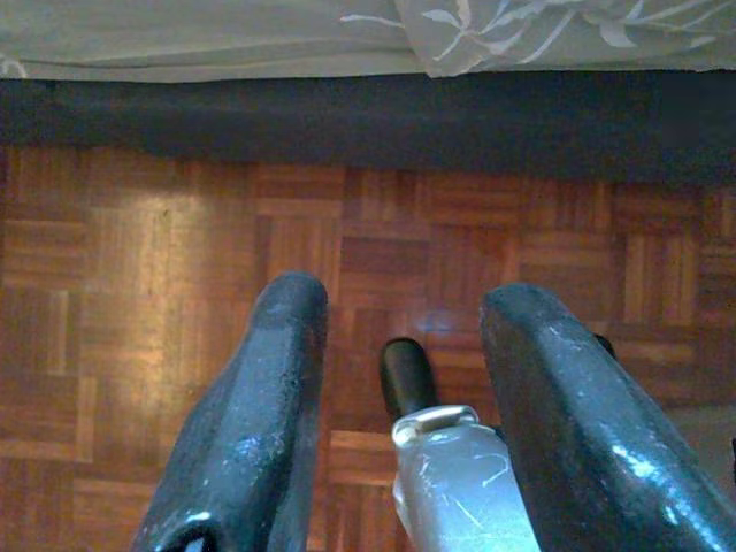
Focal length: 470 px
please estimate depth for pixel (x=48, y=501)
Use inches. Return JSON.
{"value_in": 26.7}
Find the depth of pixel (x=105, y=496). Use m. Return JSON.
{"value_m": 0.676}
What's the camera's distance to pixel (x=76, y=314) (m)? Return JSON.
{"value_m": 0.682}
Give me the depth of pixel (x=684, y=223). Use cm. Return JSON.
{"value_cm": 67.5}
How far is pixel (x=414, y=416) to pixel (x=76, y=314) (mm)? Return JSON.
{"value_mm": 602}
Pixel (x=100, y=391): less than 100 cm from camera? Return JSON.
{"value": true}
